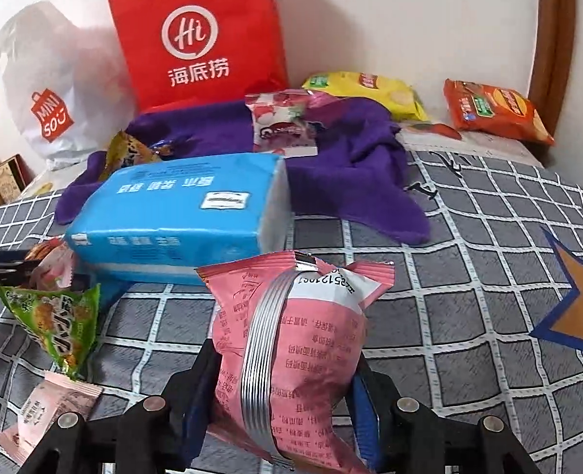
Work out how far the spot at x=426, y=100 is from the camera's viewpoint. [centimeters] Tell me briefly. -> The distance between the lens and the spot at x=426, y=100 is 45.5 centimeters.
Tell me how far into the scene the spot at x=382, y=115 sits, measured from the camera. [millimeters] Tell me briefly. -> The spot at x=382, y=115 sits 332 millimeters from the camera.
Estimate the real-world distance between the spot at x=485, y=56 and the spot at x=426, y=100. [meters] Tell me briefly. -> A string stretched from the spot at x=485, y=56 to the spot at x=426, y=100 would measure 0.151 meters.
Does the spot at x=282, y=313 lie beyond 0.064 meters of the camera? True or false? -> True.
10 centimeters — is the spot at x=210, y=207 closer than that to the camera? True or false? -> False.
